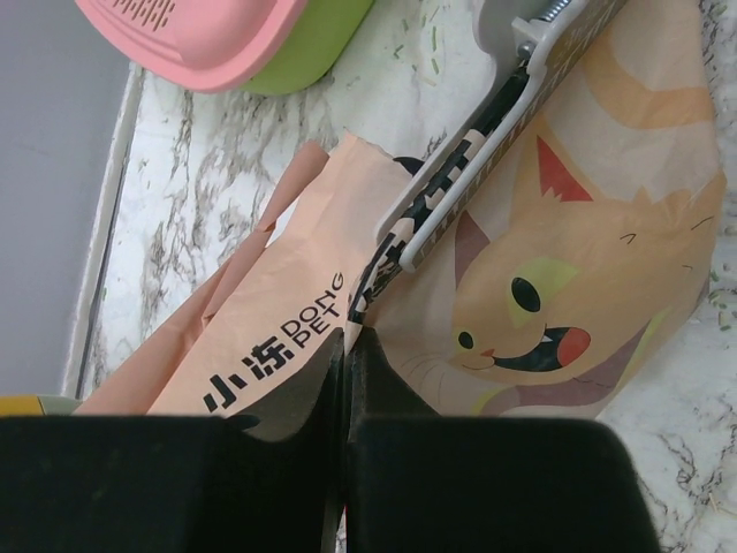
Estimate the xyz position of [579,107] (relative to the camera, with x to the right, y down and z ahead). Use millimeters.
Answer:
(63, -53, 136)

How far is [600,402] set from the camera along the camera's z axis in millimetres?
170

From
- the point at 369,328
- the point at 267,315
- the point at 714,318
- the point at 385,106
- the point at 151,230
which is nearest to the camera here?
the point at 369,328

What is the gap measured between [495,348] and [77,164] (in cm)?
47.4

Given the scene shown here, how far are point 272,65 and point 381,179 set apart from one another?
16.4 cm

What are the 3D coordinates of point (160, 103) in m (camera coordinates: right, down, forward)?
(-0.201, -0.170, 0.425)

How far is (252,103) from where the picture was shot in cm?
36.5

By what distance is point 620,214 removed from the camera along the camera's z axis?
0.456ft

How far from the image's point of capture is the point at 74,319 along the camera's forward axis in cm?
48.9

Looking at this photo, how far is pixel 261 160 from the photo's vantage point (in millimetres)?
359

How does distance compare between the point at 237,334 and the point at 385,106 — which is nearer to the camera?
the point at 237,334

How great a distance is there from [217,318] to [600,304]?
13.0 centimetres

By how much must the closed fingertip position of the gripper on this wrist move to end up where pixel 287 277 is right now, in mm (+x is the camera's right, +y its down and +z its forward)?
(-23, -20, 13)

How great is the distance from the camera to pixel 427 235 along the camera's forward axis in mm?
111

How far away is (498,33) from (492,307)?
7.6 centimetres

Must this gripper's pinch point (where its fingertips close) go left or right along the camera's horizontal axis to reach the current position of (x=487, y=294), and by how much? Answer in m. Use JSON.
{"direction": "right", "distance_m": 0.043}

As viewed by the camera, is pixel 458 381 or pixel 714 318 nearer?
pixel 458 381

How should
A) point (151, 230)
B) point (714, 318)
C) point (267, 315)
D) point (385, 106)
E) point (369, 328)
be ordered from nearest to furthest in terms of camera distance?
point (369, 328), point (267, 315), point (714, 318), point (385, 106), point (151, 230)

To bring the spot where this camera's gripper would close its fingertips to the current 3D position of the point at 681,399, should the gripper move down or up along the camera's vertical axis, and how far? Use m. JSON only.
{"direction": "down", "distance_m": 0.039}

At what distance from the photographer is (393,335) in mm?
137

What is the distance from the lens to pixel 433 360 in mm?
147

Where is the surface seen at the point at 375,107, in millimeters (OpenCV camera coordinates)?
(2, -120, 309)

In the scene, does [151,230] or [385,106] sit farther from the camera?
[151,230]

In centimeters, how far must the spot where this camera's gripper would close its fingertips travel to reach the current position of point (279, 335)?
2.4

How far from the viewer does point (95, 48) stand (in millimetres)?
432

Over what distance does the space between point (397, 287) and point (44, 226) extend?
45.9 cm

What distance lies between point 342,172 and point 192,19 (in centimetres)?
16.4
